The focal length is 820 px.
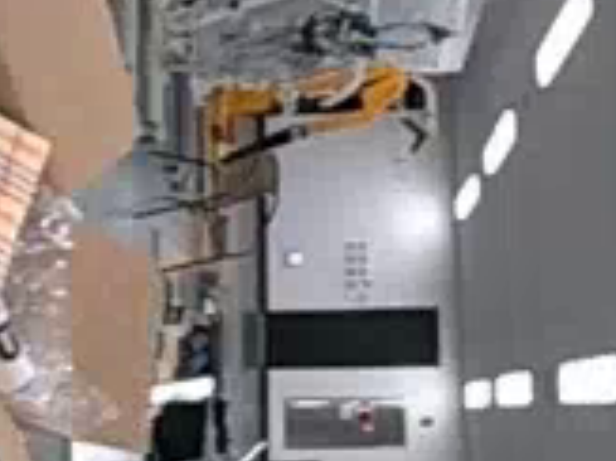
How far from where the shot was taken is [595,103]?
16.645 feet

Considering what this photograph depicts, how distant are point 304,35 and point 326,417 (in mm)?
6525

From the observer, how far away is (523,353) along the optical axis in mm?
6923

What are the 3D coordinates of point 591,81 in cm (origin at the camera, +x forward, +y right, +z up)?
(517.6, 173.4, 91.0)

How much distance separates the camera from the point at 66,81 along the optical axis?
0.44m

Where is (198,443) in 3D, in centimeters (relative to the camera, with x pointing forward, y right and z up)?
(160.3, -22.0, -42.8)

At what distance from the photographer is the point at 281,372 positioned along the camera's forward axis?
10133mm

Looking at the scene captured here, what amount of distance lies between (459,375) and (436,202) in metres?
2.14

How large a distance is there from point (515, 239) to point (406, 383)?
3452mm

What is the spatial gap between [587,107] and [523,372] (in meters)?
2.60

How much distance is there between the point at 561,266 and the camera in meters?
5.77

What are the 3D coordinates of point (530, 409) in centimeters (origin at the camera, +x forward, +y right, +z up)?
(665.2, 180.3, -146.9)

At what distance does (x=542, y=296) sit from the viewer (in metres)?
6.29

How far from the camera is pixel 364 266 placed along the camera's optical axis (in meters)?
10.17

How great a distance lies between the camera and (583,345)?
5284mm

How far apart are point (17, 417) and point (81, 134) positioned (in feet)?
0.57

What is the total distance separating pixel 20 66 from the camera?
41.2 cm
